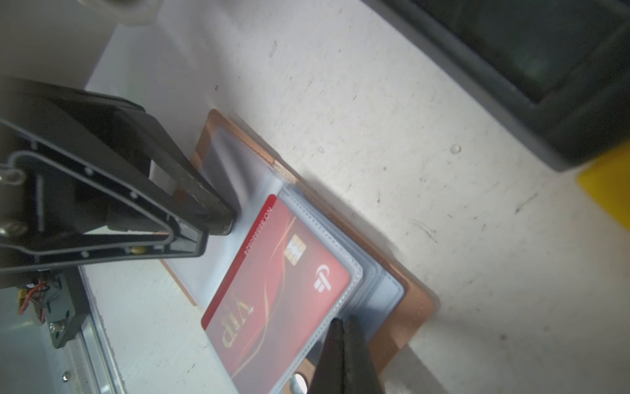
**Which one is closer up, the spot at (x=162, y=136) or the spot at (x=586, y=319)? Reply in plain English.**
When the spot at (x=162, y=136) and the spot at (x=586, y=319) are compared by distance to the camera, the closer is the spot at (x=586, y=319).

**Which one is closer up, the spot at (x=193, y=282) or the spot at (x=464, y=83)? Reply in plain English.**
When the spot at (x=193, y=282) and the spot at (x=464, y=83) are compared by distance to the camera, the closer is the spot at (x=464, y=83).

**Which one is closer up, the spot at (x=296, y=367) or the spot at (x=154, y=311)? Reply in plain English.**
When the spot at (x=296, y=367) and the spot at (x=154, y=311) are compared by distance to the camera, the closer is the spot at (x=296, y=367).

